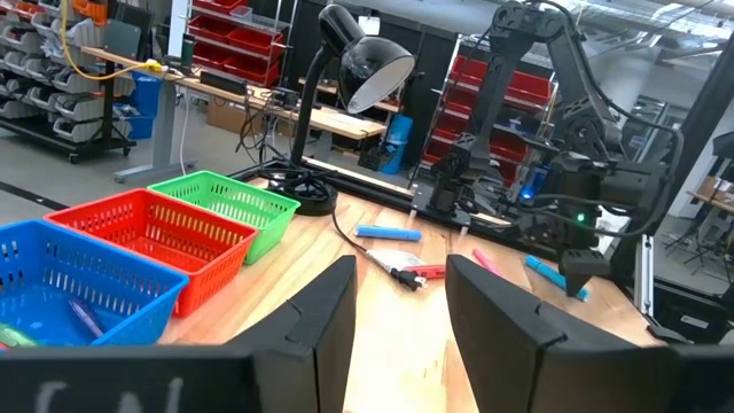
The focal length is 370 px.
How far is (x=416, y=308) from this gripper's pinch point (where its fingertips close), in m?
0.358

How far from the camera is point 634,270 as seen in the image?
0.694 m

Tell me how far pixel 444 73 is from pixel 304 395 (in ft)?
16.050

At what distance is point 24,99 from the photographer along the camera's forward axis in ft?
8.020

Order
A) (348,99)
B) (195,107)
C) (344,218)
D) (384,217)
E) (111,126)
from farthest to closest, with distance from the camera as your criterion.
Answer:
(195,107), (111,126), (384,217), (344,218), (348,99)

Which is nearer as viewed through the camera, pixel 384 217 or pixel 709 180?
pixel 384 217

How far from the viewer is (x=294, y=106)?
2075 mm

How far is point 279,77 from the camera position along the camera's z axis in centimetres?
493.1

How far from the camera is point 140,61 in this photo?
7.394ft

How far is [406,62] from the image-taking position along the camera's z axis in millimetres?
548

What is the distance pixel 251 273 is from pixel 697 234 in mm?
6176

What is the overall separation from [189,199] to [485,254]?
49.6 centimetres

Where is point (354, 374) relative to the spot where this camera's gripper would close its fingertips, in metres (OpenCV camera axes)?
(-0.024, 0.126, 0.216)

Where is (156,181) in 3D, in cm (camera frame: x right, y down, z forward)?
(-151.8, -20.0, 262.1)

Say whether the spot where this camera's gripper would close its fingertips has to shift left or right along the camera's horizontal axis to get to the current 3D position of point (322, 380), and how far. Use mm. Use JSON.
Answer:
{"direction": "left", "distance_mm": 18}

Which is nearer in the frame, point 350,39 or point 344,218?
point 350,39

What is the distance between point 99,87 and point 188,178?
2.708 metres

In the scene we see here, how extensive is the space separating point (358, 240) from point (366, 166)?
3.134m

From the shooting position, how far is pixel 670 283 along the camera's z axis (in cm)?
73.9

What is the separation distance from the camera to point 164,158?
2.715m

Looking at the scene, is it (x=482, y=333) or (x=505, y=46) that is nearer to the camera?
(x=482, y=333)

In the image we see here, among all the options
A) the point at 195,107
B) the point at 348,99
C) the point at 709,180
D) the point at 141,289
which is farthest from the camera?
the point at 709,180

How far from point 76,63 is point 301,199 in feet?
8.555

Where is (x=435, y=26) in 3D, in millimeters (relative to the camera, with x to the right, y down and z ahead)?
(810, -2278, 4600)

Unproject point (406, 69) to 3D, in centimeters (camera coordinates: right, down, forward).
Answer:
(5.5, -21.4, 56.3)

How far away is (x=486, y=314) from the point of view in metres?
0.078

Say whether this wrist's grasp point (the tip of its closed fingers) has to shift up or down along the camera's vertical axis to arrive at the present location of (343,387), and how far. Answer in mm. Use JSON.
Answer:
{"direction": "down", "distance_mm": 21}
